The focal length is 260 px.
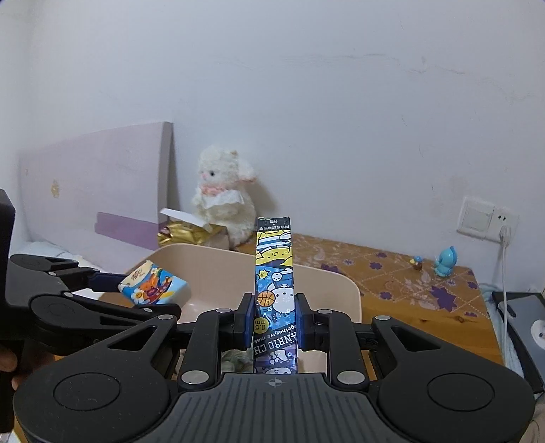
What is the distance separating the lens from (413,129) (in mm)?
493

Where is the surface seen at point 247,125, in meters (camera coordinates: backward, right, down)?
(-0.629, -0.061, -0.240)

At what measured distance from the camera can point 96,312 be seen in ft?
0.432

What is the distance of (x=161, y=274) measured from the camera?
9.06 inches

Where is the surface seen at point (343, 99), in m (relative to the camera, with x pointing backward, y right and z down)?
(-0.527, 0.155, -0.270)

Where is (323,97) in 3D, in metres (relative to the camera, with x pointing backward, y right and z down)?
(-0.541, 0.112, -0.279)

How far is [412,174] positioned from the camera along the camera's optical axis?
0.531 meters

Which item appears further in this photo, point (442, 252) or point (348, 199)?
point (348, 199)

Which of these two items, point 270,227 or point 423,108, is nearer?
point 270,227

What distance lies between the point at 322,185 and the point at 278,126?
6.81 inches

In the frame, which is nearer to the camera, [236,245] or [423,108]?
[423,108]

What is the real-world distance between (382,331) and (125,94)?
96.0 cm

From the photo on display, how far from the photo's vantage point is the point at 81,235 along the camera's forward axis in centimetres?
92.7

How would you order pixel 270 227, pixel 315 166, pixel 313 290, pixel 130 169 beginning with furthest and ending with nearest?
pixel 130 169, pixel 315 166, pixel 313 290, pixel 270 227

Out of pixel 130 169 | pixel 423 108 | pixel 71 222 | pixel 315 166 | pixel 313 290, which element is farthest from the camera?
pixel 71 222

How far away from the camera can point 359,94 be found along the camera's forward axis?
51.0 centimetres

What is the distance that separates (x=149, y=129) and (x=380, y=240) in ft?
2.315

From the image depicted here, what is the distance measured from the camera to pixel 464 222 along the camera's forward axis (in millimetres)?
510

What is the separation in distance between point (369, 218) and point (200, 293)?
0.418 metres

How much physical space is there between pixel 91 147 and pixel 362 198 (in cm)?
93.5

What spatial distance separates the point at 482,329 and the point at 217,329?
514 millimetres

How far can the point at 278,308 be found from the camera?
12.7 cm

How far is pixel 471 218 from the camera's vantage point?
0.500 m
